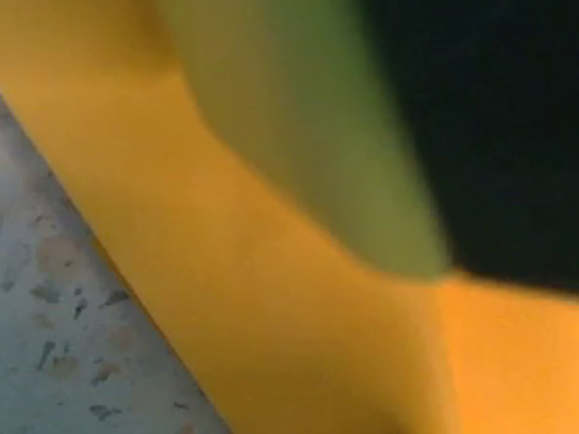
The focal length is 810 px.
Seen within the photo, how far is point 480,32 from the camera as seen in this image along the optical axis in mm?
34

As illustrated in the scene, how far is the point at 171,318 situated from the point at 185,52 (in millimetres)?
27

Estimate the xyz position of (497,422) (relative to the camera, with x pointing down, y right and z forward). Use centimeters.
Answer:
(2.5, 2.5, 9.5)

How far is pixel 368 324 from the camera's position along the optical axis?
87 millimetres

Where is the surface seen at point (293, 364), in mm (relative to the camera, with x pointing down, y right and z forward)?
(16, 1, 87)

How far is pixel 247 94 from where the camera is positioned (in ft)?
0.262

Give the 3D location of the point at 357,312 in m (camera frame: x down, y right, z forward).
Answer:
(0.010, 0.008, 0.087)

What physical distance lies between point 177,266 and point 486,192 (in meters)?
0.053

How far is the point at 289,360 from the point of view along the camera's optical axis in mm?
87

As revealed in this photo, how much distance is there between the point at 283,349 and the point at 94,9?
39 mm

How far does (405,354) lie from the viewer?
0.089 metres

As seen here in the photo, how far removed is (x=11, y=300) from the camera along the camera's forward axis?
0.286 feet

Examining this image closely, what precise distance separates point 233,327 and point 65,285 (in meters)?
0.018

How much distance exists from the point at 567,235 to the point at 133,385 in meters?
0.065

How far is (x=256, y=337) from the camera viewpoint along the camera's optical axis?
0.086 m

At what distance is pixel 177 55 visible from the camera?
80 mm

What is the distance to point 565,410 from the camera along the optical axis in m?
0.097
